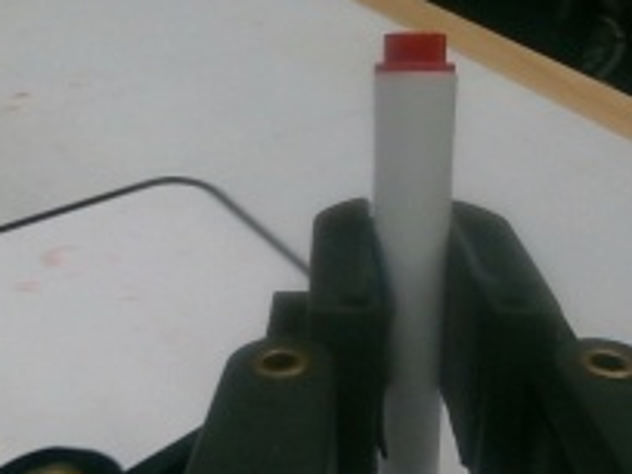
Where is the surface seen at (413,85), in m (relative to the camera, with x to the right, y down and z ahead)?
(0.012, -0.019, 0.084)

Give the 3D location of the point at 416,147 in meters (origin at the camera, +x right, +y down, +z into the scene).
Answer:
(0.013, -0.012, 0.086)

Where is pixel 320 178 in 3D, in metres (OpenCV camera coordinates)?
(0.002, -0.024, 0.272)

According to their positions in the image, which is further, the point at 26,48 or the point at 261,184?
the point at 26,48

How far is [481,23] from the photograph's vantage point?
1370mm

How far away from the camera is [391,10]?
1.580 ft

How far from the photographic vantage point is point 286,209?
0.25 m

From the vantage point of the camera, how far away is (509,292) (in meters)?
0.08

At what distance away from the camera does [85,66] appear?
32.9 cm

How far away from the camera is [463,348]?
8.3 cm

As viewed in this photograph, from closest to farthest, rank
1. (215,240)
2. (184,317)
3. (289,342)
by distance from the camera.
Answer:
(289,342) < (184,317) < (215,240)

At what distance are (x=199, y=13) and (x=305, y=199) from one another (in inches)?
7.56

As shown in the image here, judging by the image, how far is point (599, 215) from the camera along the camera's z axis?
270mm

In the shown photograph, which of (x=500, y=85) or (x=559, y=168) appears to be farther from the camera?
(x=500, y=85)

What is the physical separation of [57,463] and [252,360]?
21mm

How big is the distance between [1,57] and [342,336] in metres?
0.31

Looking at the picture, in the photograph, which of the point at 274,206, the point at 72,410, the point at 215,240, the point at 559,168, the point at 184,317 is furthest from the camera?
the point at 559,168

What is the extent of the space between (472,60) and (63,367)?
0.29 meters

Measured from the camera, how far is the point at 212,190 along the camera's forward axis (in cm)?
25.7

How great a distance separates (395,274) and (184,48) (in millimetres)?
298

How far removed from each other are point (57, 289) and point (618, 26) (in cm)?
175.2

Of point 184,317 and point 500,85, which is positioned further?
point 500,85

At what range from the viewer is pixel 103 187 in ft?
0.82
